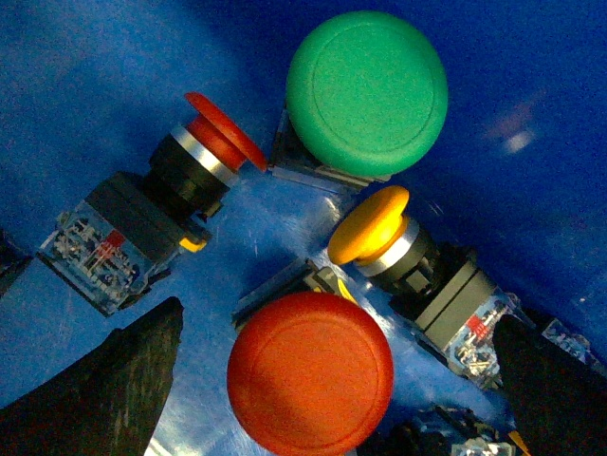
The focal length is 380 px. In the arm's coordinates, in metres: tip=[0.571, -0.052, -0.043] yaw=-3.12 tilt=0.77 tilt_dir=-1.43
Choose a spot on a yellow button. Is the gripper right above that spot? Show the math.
Yellow button: pixel (376, 223)
Spot straight below the gripper: (336, 313)
Offset right in the picture ≈ 0.014 m
Offset up in the picture ≈ 0.031 m
Picture right, in the arm's axes = (cos(yaw), sin(yaw)) = (cos(-3.12), sin(-3.12)) = (-1.000, -0.022)
Picture up, in the arm's axes = (-sin(yaw), cos(yaw)) = (0.022, -1.000)
Move = offset right × picture right + offset up × picture up = 0.014 × (-1.000, -0.022) + 0.031 × (0.022, -1.000) = (-0.013, -0.031) m
Goal = tip + move = (0.571, -0.052) + (-0.013, -0.031) = (0.558, -0.083) m
Distance to move = √((-0.013)² + (-0.031)²) = 0.034 m
Lined up (within 0.02 m)? 0.034 ≥ 0.02, so no
